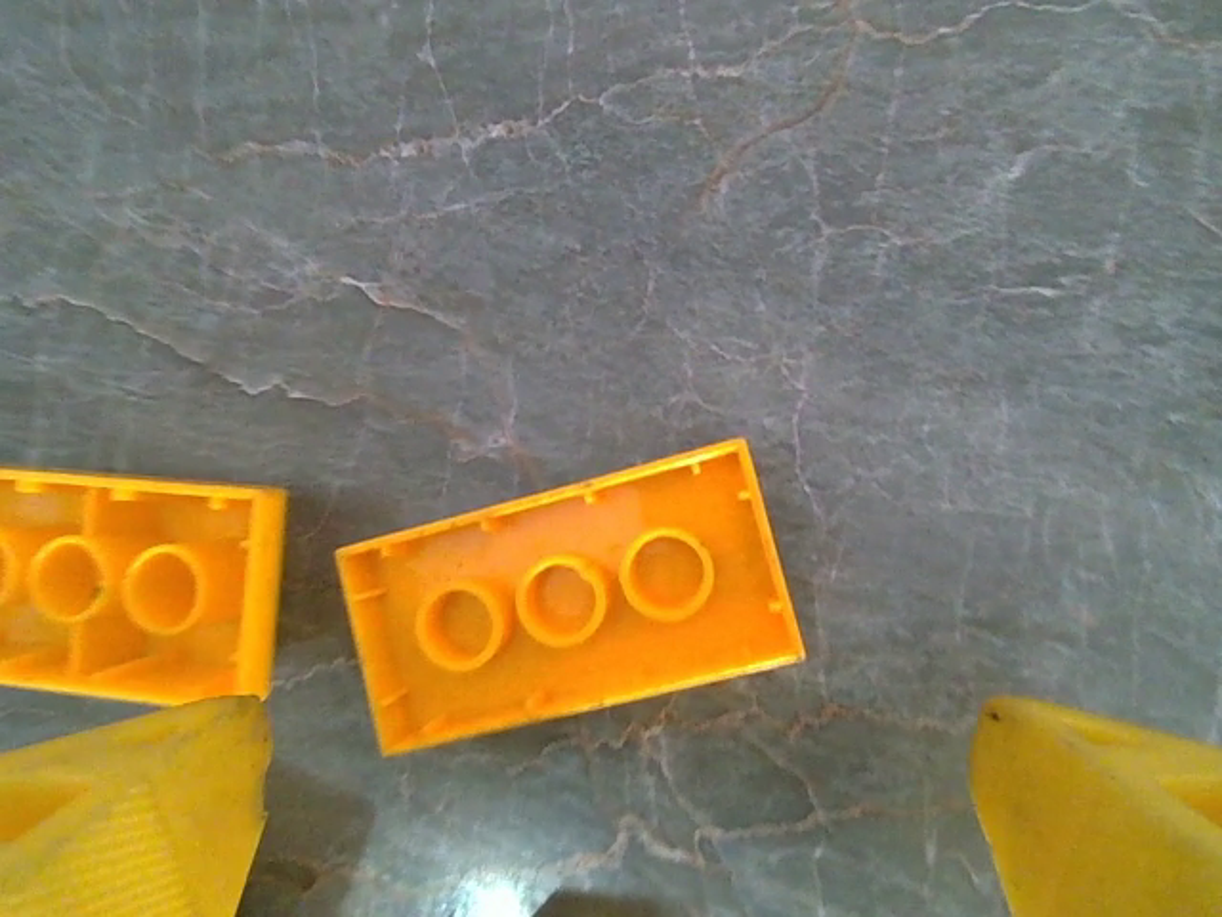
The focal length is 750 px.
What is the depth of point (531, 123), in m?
0.126
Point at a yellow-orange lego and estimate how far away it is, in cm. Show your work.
Position in the image: (631, 583)
Edge pixels: (360, 651), (773, 548)
Apparent size = sqrt((773 - 360)^2 + (651 - 548)^2) = 426 px
True size: about 6.3 cm
Depth = focal length * true size / apparent size = 750 * 6.3 / 426 = 11.1 cm
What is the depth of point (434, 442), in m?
0.126
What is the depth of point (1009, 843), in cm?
8.6
